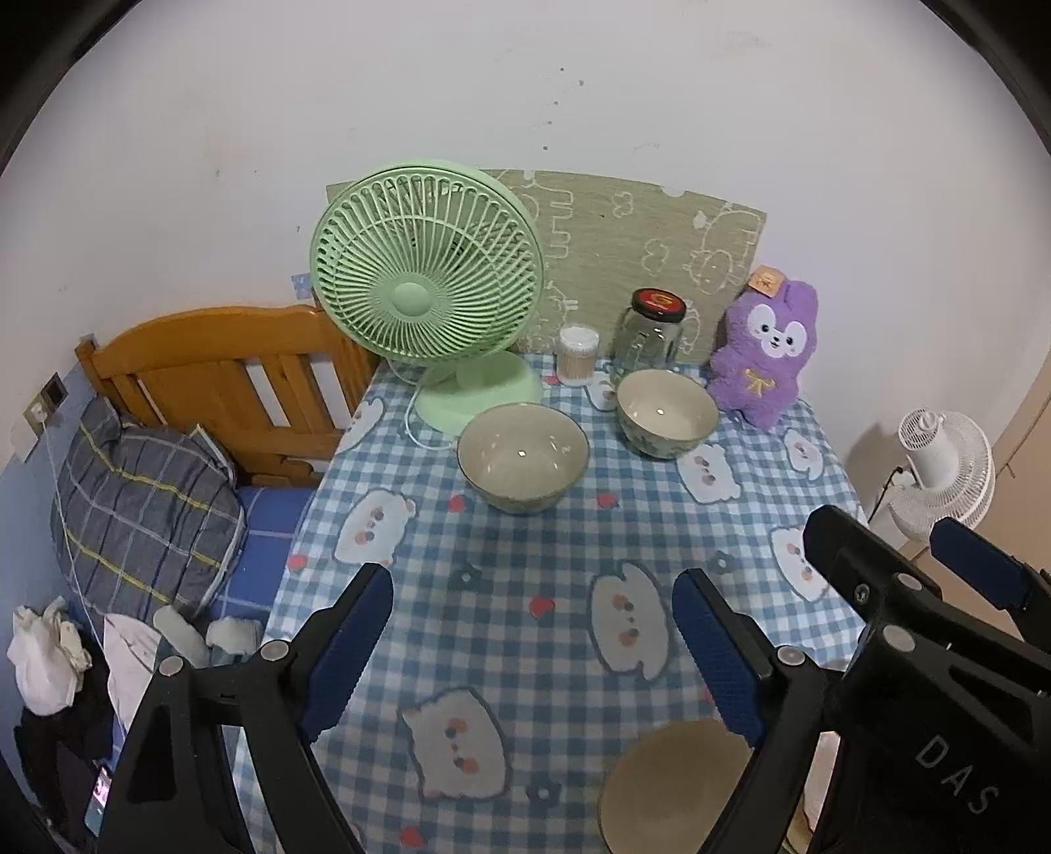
Give the position of the purple plush toy in the camera frame (x right, y up, z backward), in millimetres. (324, 164, -455)
What would the coordinates of the green fan be in the camera's reference frame (x right, y up, z backward), in millimetres? (-82, 157, -278)
